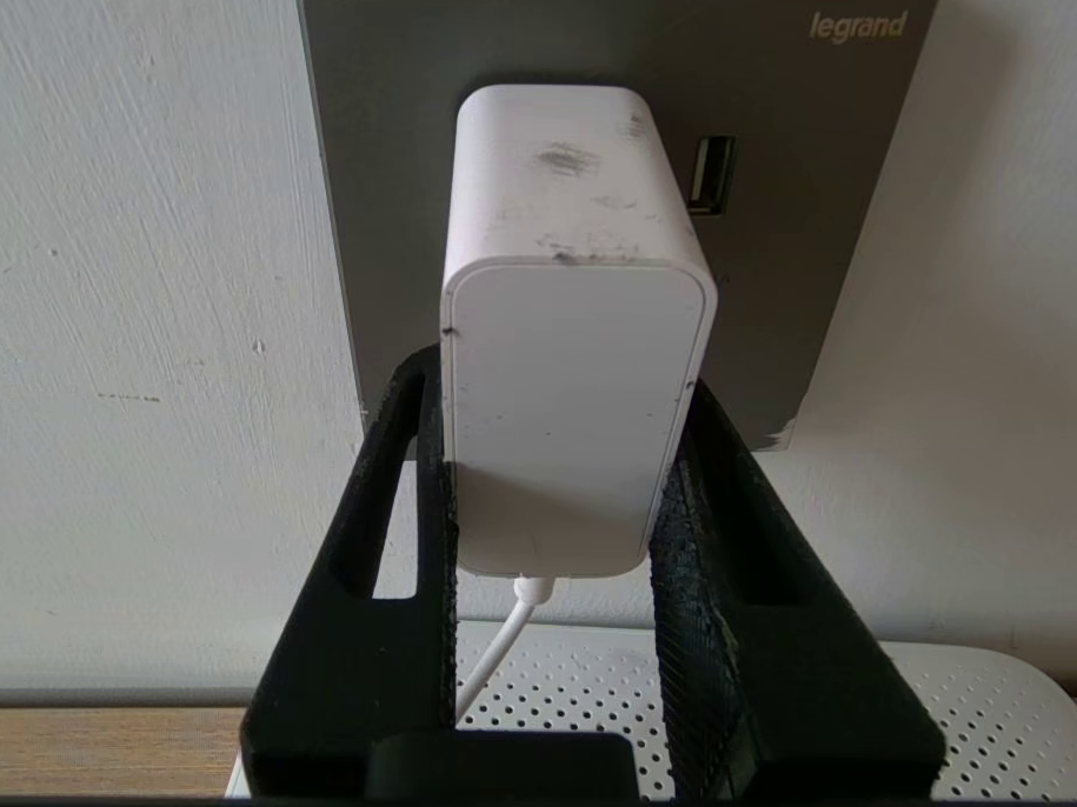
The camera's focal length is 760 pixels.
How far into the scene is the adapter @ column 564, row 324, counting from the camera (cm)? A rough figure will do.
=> approx. 9 cm
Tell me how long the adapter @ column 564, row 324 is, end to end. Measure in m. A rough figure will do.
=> approx. 0.07 m
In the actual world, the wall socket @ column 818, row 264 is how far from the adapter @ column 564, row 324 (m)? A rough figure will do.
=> approx. 0.08 m
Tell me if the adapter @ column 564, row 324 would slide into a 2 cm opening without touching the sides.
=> no
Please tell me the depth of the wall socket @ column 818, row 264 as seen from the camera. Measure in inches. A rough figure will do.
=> approx. 5 in
